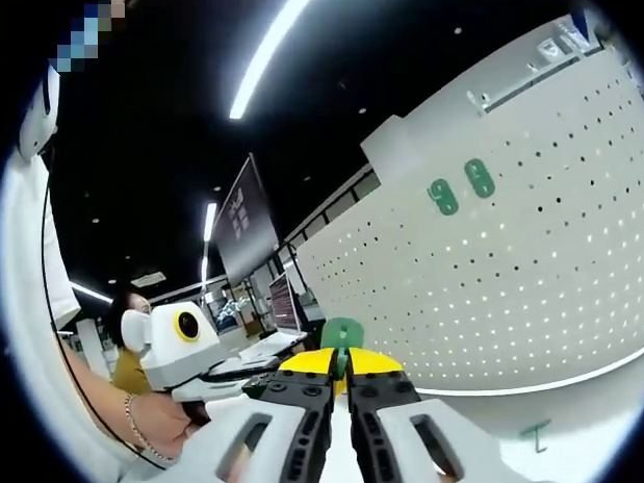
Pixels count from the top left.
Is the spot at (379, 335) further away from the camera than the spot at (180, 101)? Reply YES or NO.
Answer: NO
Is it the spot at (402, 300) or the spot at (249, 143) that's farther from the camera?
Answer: the spot at (249, 143)
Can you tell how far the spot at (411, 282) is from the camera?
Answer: 29.7 cm
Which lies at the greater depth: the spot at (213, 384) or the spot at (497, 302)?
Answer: the spot at (497, 302)
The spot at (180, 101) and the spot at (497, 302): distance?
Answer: 232.5 cm
